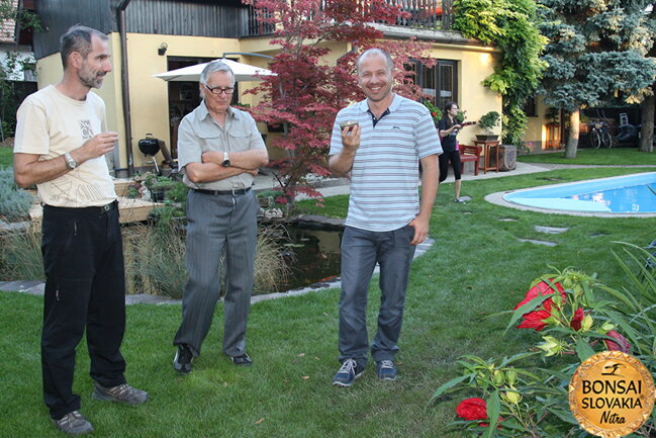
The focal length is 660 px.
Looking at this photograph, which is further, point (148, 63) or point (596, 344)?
point (148, 63)

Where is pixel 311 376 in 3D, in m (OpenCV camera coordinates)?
(-0.09, 0.90, 3.78)

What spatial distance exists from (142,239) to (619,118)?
21893 millimetres

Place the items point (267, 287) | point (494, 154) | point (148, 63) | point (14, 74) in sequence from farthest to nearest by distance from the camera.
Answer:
point (14, 74) > point (494, 154) > point (148, 63) > point (267, 287)

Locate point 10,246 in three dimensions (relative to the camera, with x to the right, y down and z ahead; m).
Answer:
(-3.16, 0.27, 6.60)

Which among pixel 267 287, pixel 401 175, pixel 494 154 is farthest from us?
pixel 494 154

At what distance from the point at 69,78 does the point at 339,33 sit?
6.05 meters

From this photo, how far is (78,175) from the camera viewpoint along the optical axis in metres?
3.12

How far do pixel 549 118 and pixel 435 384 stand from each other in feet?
63.8

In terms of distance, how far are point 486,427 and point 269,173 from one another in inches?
506

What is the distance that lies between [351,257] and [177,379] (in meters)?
1.19

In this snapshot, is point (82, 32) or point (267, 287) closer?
point (82, 32)

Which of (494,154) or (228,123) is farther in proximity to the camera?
(494,154)

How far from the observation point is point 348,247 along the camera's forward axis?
3711mm

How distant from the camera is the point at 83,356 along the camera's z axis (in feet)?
13.4

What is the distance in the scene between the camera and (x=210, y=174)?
3602mm

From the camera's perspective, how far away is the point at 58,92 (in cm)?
306

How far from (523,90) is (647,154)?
4993 mm

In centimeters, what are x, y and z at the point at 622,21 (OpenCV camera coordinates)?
(778, -521, 1756)

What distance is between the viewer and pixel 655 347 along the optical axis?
2.09m

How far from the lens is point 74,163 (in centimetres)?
300

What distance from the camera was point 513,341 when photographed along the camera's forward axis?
4105 mm

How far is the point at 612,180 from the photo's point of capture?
42.6 feet
